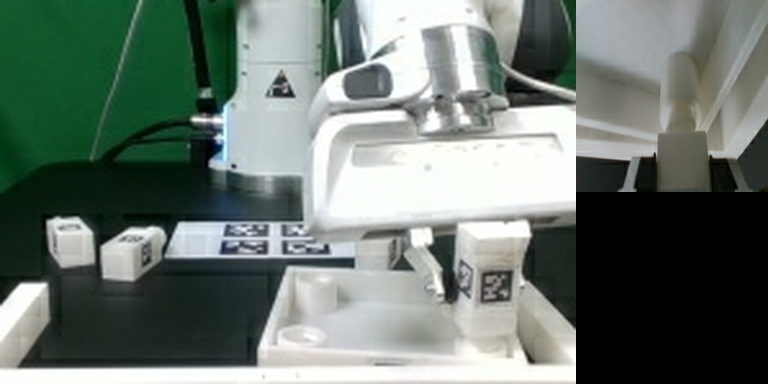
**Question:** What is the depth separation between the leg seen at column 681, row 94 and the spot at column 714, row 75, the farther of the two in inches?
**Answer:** Measured from the camera, the spot at column 714, row 75 sits behind the leg seen at column 681, row 94 by 0.9 inches.

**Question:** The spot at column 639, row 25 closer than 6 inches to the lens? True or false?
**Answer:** True

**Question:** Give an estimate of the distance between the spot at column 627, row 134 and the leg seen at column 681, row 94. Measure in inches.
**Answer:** In the real scene, the spot at column 627, row 134 and the leg seen at column 681, row 94 are separated by 2.3 inches, point to point.

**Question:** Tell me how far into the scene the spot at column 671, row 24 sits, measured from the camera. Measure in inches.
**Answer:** The distance between the lens and the spot at column 671, row 24 is 3.9 inches.

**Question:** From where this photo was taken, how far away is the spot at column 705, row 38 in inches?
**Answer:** The z-distance from the camera to the spot at column 705, row 38 is 4.1 inches.

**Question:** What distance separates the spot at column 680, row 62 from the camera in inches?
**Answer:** The distance from the camera to the spot at column 680, row 62 is 4.2 inches.

